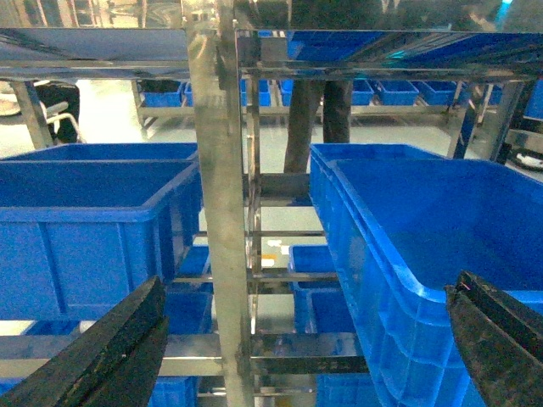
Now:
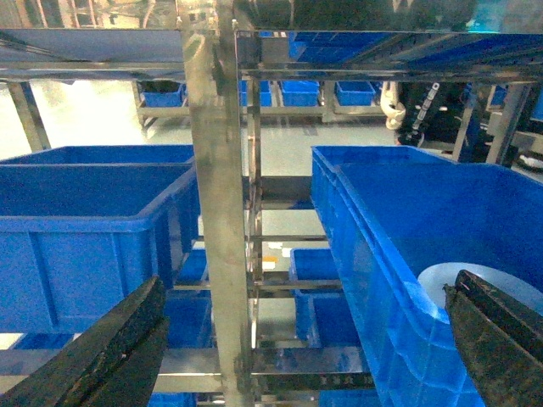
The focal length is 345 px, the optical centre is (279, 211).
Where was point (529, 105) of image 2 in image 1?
[521, 103]
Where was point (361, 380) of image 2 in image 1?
[355, 364]
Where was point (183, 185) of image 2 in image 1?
[185, 179]
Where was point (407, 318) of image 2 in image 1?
[396, 299]
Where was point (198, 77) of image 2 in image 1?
[202, 76]
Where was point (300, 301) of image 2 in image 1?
[299, 295]
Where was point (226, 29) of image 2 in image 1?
[227, 28]
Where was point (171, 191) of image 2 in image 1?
[174, 184]
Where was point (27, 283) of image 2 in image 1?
[36, 272]
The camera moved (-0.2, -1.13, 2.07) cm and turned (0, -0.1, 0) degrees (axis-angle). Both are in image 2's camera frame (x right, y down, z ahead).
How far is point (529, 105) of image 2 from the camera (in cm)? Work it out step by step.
Match in image 1: (521, 103)
Lens distortion: small
Without the rotation = (521, 103) rotated by (0, 0.1, 0) degrees = (522, 103)
Parallax in x = 522 − 529 = -7 px, too small to triangulate
Depth by eye ≈ 93.8 cm
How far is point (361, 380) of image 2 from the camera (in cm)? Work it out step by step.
Match in image 1: (355, 364)
Lens distortion: small
Without the rotation = (355, 364) rotated by (0, 0.1, 0) degrees = (356, 364)
Parallax in y = 364 − 380 = -16 px
Pixels from centre = 364 − 211 = 153 px
Depth = (focal length × move down − pixels from centre × move ahead) / parallax = (345 × (-1.13) − 153 × 2.07) / (-16) = (-389.85 − 316.71) / (-16) = -706.56 / (-16) = 44.2 cm
